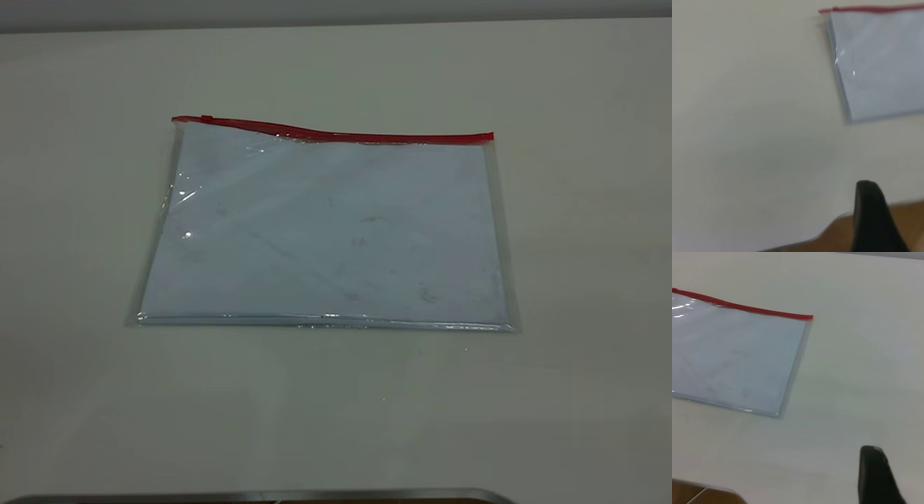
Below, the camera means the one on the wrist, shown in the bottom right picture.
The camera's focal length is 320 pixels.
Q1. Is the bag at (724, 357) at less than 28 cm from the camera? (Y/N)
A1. N

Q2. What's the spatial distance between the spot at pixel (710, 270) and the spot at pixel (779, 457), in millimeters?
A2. 448 mm

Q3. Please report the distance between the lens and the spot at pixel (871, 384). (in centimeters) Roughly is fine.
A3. 55 cm

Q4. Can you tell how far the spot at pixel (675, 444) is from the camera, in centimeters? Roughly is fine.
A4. 51 cm

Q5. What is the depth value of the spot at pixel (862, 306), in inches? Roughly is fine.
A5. 25 in

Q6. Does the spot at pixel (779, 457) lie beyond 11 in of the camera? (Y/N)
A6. Y

